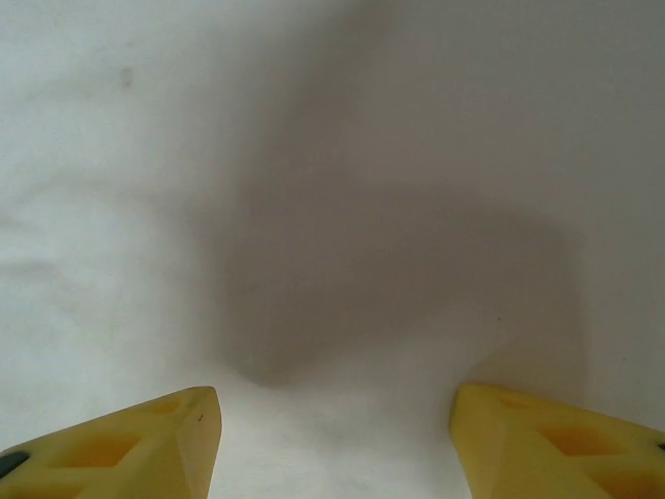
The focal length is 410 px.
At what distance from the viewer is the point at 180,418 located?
0.245 ft

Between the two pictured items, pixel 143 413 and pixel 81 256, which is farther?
pixel 81 256

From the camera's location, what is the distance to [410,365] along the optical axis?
0.094 m

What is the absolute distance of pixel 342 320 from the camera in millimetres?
97

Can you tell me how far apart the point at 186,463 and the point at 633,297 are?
3.64 inches

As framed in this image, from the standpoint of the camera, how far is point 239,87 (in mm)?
96

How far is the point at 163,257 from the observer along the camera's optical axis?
0.107 m

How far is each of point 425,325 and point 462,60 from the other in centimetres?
5.7

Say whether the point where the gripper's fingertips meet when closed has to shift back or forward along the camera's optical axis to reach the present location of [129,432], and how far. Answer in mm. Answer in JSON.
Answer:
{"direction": "back", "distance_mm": 23}

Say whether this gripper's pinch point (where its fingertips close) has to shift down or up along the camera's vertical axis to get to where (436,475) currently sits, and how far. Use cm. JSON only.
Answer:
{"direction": "down", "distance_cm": 1.8}

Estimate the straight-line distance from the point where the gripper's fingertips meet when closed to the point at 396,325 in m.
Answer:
0.022

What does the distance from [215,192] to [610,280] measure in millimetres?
90

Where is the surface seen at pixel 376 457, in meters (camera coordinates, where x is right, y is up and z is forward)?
(0.010, -0.051, 0.099)

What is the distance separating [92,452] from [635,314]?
106 millimetres

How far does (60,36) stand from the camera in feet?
0.352

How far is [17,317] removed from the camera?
0.124 m

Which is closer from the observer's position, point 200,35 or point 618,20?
point 618,20

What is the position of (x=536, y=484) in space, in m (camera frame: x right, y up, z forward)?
(0.031, -0.036, 0.061)

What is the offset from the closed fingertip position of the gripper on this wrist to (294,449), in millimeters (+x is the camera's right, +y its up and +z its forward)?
(-12, -16, 11)

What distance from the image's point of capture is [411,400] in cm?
9.5

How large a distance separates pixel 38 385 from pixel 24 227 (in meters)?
0.049

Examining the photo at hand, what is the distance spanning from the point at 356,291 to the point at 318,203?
0.022m

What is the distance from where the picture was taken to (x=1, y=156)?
0.385 feet

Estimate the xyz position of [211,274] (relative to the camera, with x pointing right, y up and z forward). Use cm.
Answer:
(-3.2, -0.7, 10.4)

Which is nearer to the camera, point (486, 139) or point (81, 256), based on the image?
point (486, 139)
